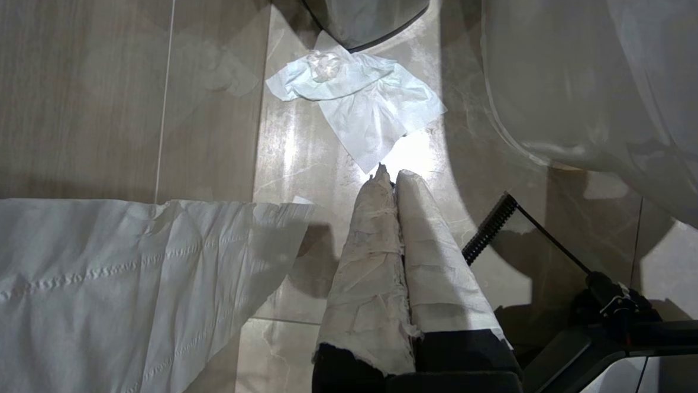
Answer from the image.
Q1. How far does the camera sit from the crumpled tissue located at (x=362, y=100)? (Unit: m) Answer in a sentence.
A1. Measured from the camera, the crumpled tissue located at (x=362, y=100) is 0.614 meters away.

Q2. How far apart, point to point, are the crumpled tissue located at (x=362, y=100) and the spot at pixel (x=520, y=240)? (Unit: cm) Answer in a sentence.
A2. Measured in 3D, the distance from the crumpled tissue located at (x=362, y=100) to the spot at pixel (x=520, y=240) is 32.9 centimeters.

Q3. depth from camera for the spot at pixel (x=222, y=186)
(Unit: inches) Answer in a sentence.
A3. Along the camera's viewing axis, the spot at pixel (x=222, y=186) is 19.9 inches out.

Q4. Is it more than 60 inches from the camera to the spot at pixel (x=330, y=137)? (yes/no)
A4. no

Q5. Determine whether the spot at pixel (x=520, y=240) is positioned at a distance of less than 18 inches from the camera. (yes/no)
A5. no

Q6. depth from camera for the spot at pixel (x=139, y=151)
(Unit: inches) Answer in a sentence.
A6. The depth of the spot at pixel (x=139, y=151) is 12.3 inches.

